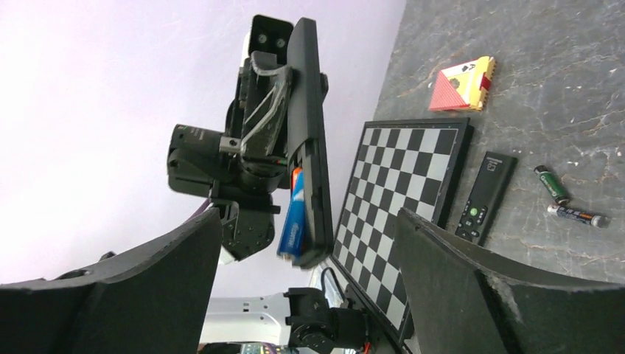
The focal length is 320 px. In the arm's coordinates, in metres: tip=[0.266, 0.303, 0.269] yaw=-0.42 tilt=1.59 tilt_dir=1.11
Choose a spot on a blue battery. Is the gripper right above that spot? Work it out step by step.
Blue battery: at (293, 231)
Going straight down, the gripper lands at: (307, 213)
Gap right in the picture ≈ 0.003 m
Gap up in the picture ≈ -0.013 m
Picture right, in the arm's axes = (cos(yaw), sin(yaw)) = (cos(-0.42), sin(-0.42)) = (0.913, -0.408)
Picture up, in the arm's axes = (-sin(yaw), cos(yaw)) = (0.408, 0.913)
Move = gap right × picture right + gap up × picture up = 0.003 × (0.913, -0.408) + (-0.013) × (0.408, 0.913) = (-0.003, -0.013) m
Target = tip + move = (0.266, 0.303) + (-0.003, -0.013) = (0.263, 0.290) m
Distance to move = √((-0.003)² + (-0.013)²) = 0.013 m
Lined up (within 0.02 m)? 0.013 < 0.02, so yes
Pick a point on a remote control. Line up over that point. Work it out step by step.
Remote control: at (491, 184)
Going straight down, the gripper lands at: (307, 213)
Gap right in the picture ≈ -0.061 m, ignoring height (the point only appears right of the landing spot because of the viewpoint)
Gap up in the picture ≈ 0.144 m
Picture right, in the arm's axes = (cos(yaw), sin(yaw)) = (cos(-0.42), sin(-0.42)) = (0.913, -0.408)
Picture up, in the arm's axes = (-sin(yaw), cos(yaw)) = (0.408, 0.913)
Move = gap right × picture right + gap up × picture up = -0.061 × (0.913, -0.408) + 0.144 × (0.408, 0.913) = (0.003, 0.156) m
Target = tip + move = (0.266, 0.303) + (0.003, 0.156) = (0.269, 0.459) m
Distance to move = √(0.003² + 0.156²) = 0.156 m
Lined up before the move (within 0.02 m)? 0.156 ≥ 0.02, so no
